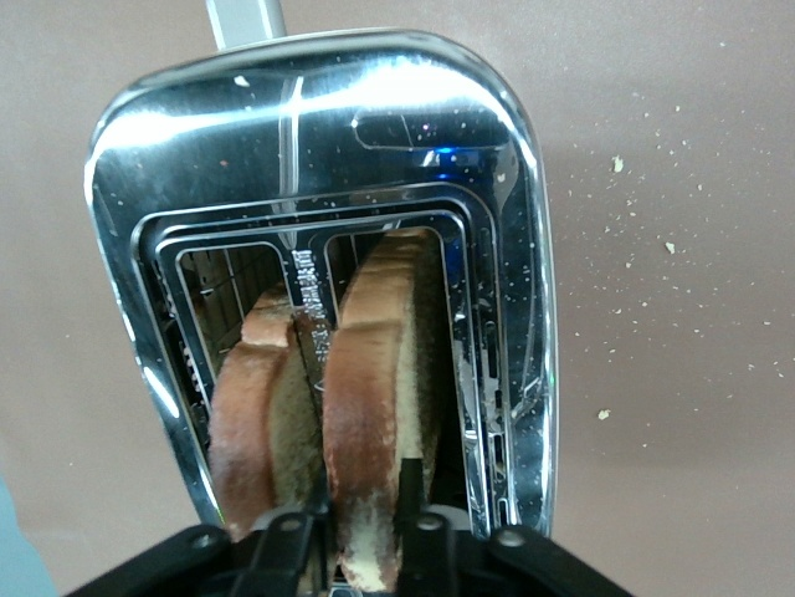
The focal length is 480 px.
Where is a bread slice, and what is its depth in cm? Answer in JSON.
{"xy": [266, 457], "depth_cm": 13.6}
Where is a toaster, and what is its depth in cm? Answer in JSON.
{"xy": [252, 168], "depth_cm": 14.1}
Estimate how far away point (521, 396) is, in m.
0.162
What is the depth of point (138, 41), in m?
0.307
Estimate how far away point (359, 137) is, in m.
0.134
